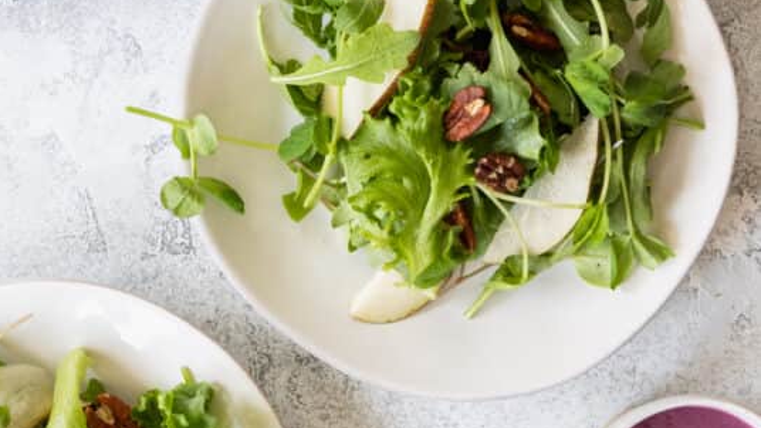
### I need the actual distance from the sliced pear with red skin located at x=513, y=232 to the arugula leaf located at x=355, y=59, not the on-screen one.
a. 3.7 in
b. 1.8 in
a

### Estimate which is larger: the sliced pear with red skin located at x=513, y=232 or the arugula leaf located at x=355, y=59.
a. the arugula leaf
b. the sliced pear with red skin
b

